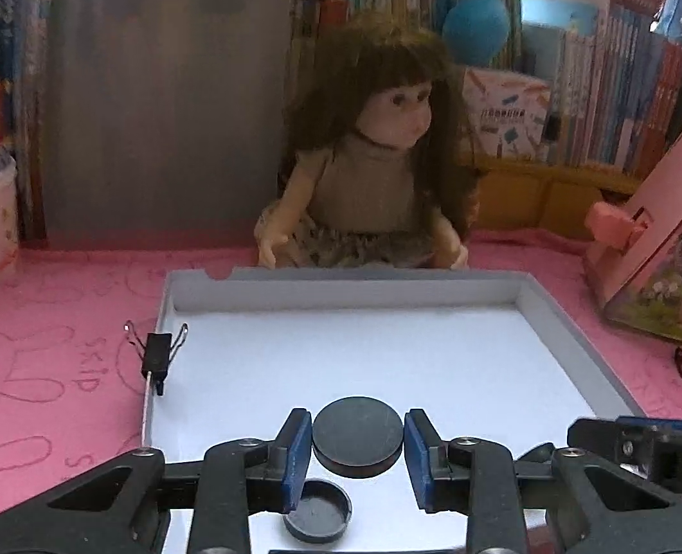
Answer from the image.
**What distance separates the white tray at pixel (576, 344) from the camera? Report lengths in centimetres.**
Estimated at 33.9 cm.

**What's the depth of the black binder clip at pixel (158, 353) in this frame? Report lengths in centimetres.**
Close to 25.8 cm.

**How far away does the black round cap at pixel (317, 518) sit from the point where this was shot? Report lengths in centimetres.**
It's roughly 21.4 cm from the lens.

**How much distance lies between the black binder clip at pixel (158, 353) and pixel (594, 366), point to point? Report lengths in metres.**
Close to 0.300 m.

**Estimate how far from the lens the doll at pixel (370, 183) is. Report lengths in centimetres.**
The depth is 40.0 cm.

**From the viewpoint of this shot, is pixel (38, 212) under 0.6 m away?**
yes

